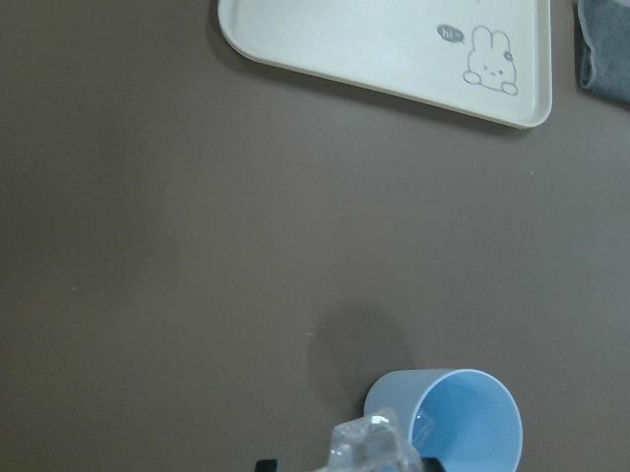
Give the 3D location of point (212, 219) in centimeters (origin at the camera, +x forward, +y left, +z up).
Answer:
(31.6, 7.1, 1.3)

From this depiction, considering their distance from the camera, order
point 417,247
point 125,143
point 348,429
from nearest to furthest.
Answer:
point 348,429 → point 125,143 → point 417,247

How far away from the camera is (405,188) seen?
37.0 centimetres

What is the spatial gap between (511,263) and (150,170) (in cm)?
29.9

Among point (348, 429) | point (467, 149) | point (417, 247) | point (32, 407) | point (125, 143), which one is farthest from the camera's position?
point (467, 149)

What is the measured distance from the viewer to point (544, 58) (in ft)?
1.427

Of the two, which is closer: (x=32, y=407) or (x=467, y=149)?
(x=32, y=407)

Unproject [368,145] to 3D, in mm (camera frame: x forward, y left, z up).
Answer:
(365, -42, 75)

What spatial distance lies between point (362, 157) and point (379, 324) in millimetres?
130

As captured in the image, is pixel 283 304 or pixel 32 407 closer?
pixel 32 407

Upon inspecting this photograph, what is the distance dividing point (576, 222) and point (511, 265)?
89 millimetres

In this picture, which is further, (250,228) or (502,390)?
(250,228)

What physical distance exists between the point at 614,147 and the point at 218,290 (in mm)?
413

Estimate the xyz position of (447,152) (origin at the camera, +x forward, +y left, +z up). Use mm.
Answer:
(389, -112, 73)

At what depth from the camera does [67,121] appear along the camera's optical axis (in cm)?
29.6

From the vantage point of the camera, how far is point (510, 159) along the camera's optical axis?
40.9 cm

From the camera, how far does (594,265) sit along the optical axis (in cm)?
42.2

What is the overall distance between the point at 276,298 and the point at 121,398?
0.115 m

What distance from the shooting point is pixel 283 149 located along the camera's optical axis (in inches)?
13.42

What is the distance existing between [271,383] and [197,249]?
0.340 feet

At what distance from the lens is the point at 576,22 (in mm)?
467

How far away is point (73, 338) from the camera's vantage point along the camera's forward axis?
0.277m

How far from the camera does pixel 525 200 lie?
408mm
